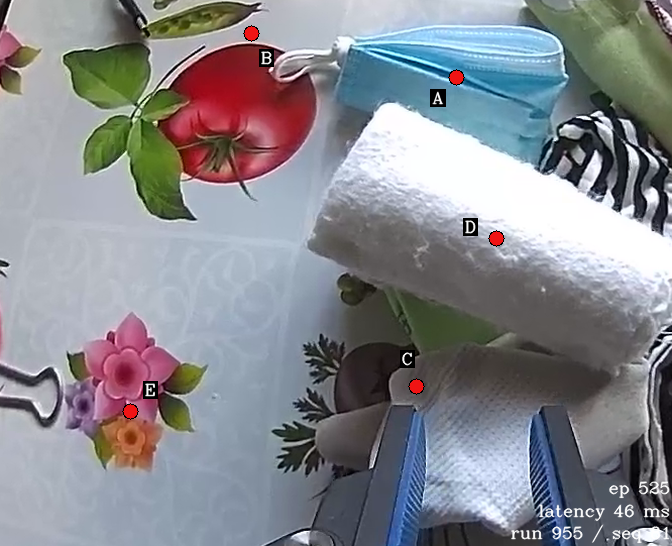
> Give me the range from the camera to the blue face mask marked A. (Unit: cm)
Looks like 22.1 cm.
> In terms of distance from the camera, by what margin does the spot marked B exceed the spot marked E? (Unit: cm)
Looks like 4.2 cm.
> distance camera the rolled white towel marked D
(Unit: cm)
Roughly 15.9 cm.
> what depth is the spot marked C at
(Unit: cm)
The depth is 18.3 cm.
